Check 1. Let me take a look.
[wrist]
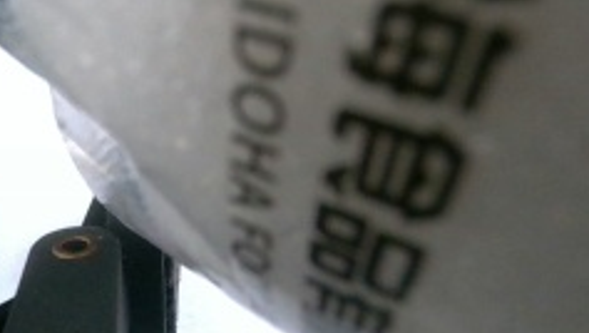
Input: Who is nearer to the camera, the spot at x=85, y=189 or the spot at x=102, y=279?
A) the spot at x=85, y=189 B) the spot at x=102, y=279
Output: B
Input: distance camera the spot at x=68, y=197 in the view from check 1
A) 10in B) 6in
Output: A
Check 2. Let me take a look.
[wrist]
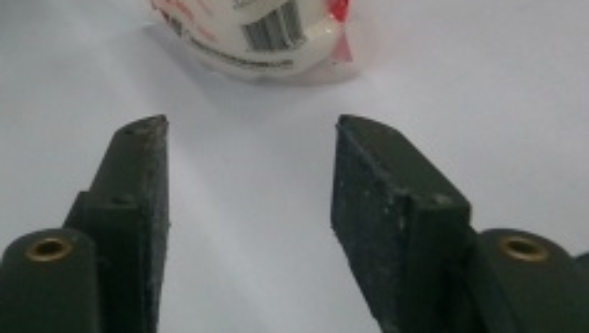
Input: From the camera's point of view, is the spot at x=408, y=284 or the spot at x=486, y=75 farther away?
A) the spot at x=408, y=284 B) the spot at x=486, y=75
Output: B
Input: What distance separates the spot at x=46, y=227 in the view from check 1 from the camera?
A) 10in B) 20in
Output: A
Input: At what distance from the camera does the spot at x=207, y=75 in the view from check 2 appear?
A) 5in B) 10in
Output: B
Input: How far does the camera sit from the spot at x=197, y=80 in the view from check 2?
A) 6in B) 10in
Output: B
